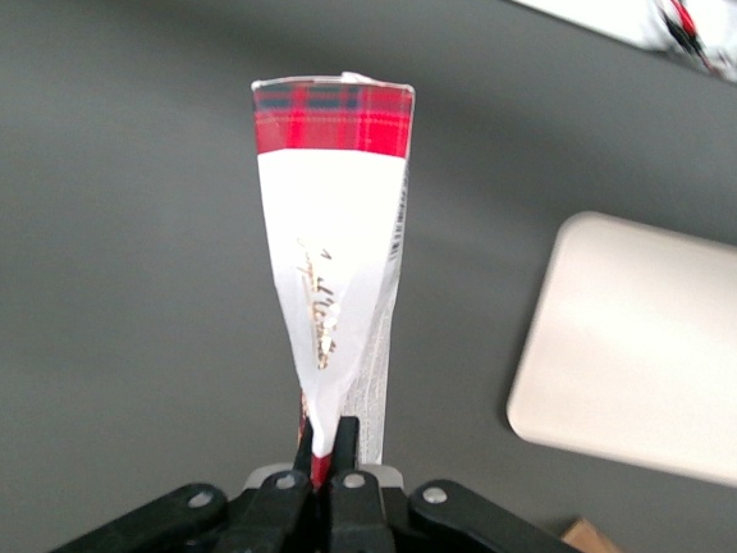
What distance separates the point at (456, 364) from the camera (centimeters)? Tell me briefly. The depth of the point at (456, 364) is 56.6 centimeters.
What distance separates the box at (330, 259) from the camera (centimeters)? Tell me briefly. The depth of the box at (330, 259) is 12.6 centimeters.
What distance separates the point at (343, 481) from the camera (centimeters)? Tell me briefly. The depth of the point at (343, 481) is 11.5 centimeters.
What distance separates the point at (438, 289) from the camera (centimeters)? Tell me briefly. The depth of the point at (438, 289) is 55.2 centimeters.
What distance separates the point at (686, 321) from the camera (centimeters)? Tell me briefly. The depth of the point at (686, 321) is 56.4 centimeters.
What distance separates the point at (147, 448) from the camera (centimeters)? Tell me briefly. The depth of the point at (147, 448) is 57.1 centimeters.
